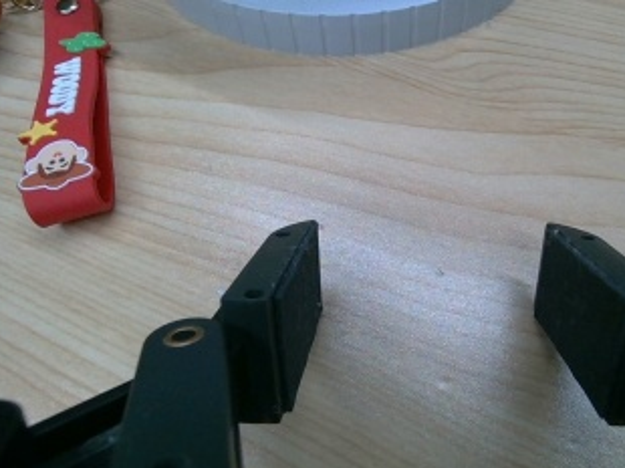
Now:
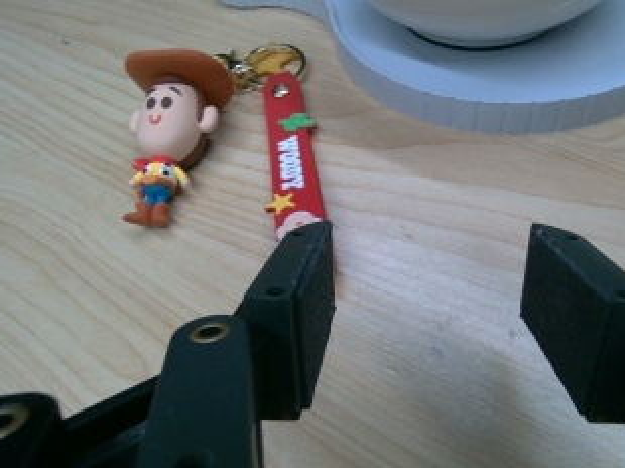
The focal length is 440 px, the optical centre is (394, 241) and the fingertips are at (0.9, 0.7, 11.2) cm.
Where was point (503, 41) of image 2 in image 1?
out of view
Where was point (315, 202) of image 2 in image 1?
[84, 130]
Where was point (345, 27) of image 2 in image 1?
out of view
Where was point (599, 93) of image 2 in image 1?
[425, 5]
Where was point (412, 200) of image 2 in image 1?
[214, 128]
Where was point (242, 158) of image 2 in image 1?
[16, 87]
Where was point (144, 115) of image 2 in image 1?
out of view
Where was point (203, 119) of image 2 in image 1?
out of view
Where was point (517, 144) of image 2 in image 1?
[342, 65]
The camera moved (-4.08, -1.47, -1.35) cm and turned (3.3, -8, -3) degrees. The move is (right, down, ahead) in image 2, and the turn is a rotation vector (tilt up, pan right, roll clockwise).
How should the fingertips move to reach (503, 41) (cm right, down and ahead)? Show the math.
Same point in image 1: out of view, so can't triangulate
Depth ≈ 17.2 cm
Right of the camera = (x - centre x) * depth / focal length = (503 - 394) * 17.2 / 440 = 4.3 cm
Down from the camera = (y - centre y) * depth / focal length = (41 - 241) * 17.2 / 440 = -7.8 cm
From the fingertips = (right, down, depth) - fingertips = (4.3, -7.8, 17.2) - (0.9, 0.7, 11.2) = (3.4, -8.5, 6.0) cm
Is that point where the fingertips would close? no
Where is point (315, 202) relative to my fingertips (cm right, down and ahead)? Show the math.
Same point in image 1: (84, 130)
Lens distortion: small
With the camera's turn undone = (84, 130) rotated by (-3.3, 8, 3) degrees = (176, 151)
Parallax in x = 176 - 315 = -139 px
Pixels from centre = 176 - 394 = -218 px
Depth = (focal length * move right - pixels from centre * move ahead) / parallax = (440 * (-4.08) - (-218) * (-1.35)) / (-139) = (-1795.2 - 294.3) / (-139) = -2089.5 / (-139) = 15.0 cm
Right of the camera = (x - centre x) * depth / focal length = (315 - 394) * 15.0 / 440 = -2.7 cm
Down from the camera = (y - centre y) * depth / focal length = (202 - 241) * 15.0 / 440 = -1.3 cm
From the fingertips = (right, down, depth) - fingertips = (-2.7, -1.3, 15.0) - (0.9, 0.7, 11.2) = (-3.6, -2.0, 3.8) cm
Is that point where the fingertips would close? no
